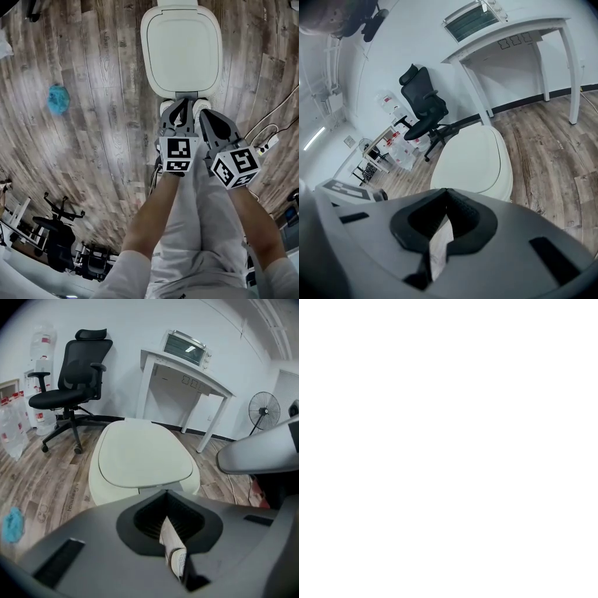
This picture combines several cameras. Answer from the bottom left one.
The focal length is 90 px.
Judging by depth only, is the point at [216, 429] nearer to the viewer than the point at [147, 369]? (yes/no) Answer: no
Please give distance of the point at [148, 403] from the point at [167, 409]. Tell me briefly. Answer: approx 27.2 cm
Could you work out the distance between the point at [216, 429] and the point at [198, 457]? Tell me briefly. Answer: 103.5 cm
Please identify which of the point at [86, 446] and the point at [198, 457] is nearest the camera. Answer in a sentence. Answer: I'd say the point at [86, 446].
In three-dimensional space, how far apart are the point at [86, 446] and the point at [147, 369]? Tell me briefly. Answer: 75.7 cm
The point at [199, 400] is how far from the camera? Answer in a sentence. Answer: It's about 106.0 cm away.
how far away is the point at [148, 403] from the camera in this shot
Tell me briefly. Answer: 106.2 cm or so.
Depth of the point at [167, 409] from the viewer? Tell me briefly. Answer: Depth: 113.4 cm.
